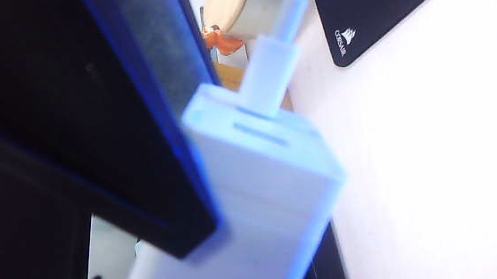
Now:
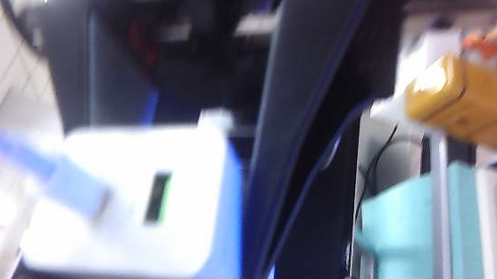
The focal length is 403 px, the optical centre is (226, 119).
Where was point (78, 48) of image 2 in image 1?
out of view
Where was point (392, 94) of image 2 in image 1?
moved
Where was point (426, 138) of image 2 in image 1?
hidden
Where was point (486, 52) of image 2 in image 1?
[223, 46]
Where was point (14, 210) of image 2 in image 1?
out of view
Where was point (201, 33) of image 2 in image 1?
out of view
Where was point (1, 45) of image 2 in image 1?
out of view
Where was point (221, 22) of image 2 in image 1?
out of view
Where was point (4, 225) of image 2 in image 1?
out of view
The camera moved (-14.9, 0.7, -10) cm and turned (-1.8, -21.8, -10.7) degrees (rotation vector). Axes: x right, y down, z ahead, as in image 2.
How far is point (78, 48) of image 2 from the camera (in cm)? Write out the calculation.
In image 1: out of view, so can't triangulate
Depth by eye ≈ 13.1 cm
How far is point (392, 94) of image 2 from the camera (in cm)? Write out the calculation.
In image 1: it moved, so can't triangulate
Depth by eye ≈ 14.0 cm
